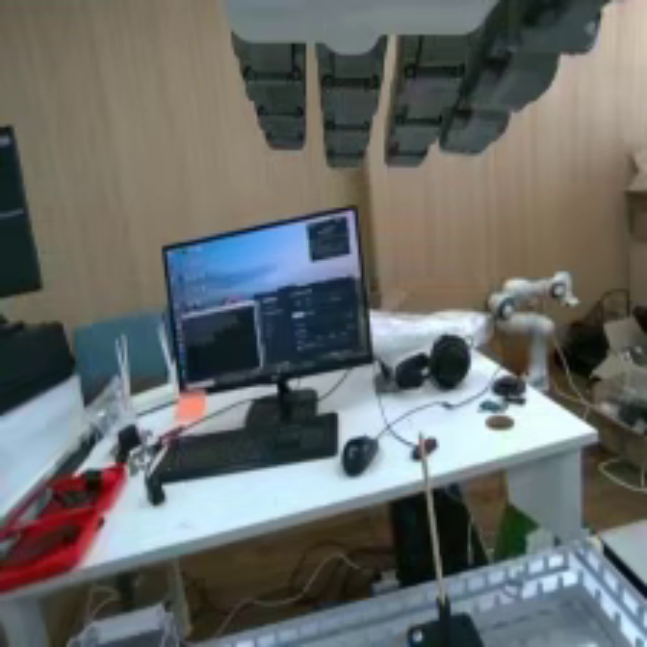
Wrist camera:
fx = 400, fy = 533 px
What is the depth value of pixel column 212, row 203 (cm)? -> The depth is 263.4 cm.
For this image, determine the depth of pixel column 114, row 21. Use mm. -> About 2421 mm from the camera.
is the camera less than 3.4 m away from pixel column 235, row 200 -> Yes
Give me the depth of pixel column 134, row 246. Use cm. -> The camera is 262.1 cm from pixel column 134, row 246.
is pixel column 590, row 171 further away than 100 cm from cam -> Yes
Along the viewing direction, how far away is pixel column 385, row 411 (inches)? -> Roughly 40.0 in.
